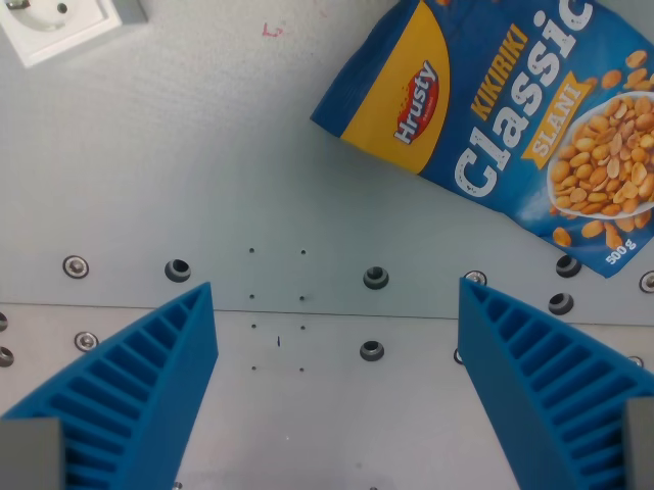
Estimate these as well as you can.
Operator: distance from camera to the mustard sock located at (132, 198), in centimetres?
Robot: can't see any mustard sock
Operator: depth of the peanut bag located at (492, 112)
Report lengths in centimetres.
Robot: 36.9
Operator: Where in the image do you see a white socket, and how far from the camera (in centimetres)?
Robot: (56, 26), 36.2 centimeters
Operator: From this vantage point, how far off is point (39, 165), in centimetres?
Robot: 40.8
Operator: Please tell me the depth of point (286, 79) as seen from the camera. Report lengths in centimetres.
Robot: 38.6
